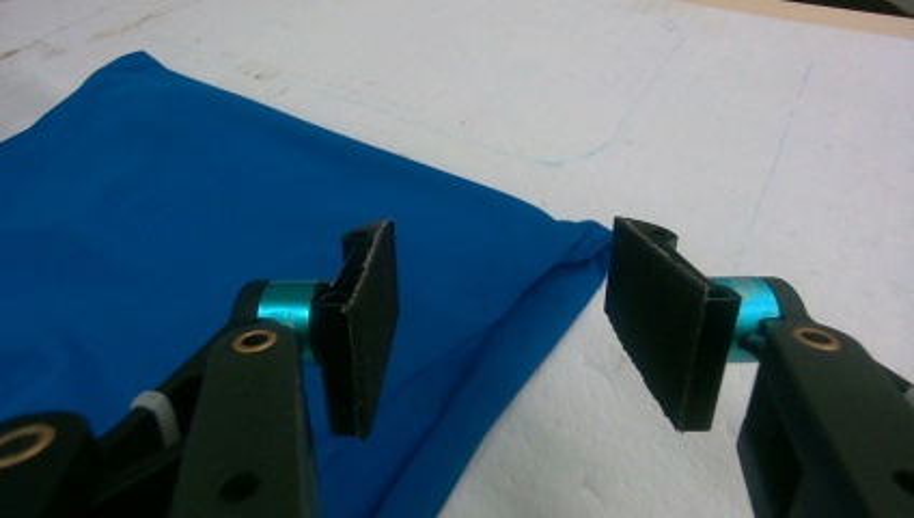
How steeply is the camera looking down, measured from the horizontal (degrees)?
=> about 50°
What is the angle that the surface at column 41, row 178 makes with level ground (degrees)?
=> about 1°
